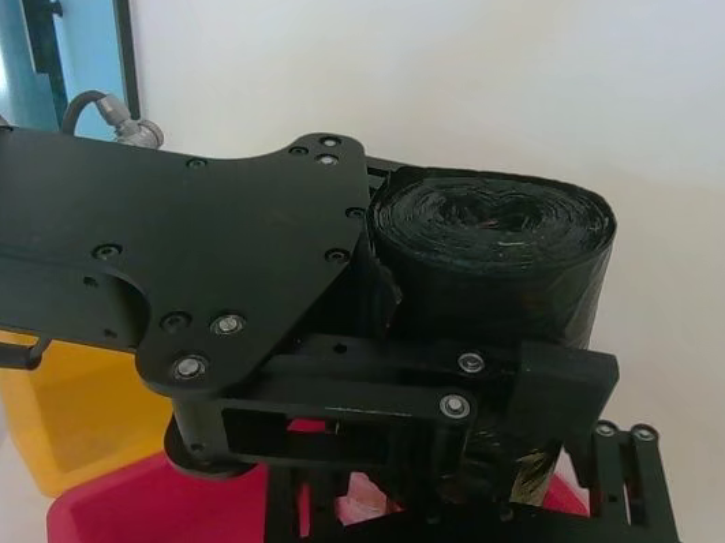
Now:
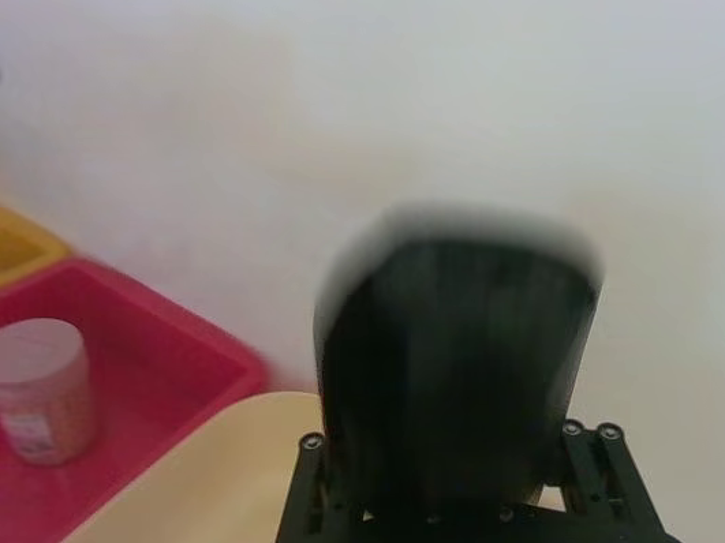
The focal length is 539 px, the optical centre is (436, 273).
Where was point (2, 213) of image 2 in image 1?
hidden
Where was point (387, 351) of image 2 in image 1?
moved
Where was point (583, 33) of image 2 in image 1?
out of view
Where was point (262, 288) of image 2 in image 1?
hidden
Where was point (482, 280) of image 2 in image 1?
moved
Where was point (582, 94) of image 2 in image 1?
out of view
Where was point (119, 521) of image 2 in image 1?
out of view
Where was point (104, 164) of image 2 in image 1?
hidden
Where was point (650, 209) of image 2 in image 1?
out of view
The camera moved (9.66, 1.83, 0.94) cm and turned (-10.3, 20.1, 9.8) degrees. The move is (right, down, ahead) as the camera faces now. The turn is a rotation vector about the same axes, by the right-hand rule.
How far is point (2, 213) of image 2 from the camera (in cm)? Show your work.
Same point in image 1: hidden, so can't triangulate
Depth by eye ≈ 39.2 cm
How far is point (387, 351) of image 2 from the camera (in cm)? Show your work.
Same point in image 1: it moved, so can't triangulate
Depth by eye ≈ 10.4 cm
